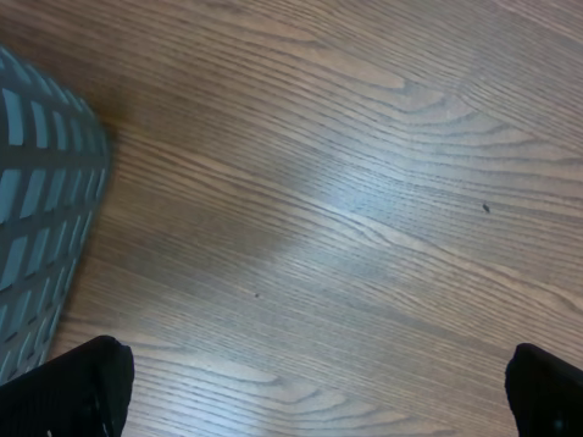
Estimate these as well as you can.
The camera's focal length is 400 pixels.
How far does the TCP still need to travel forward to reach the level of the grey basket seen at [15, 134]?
Around 8.8 cm forward.
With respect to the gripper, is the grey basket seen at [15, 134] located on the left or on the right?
I'm going with left.
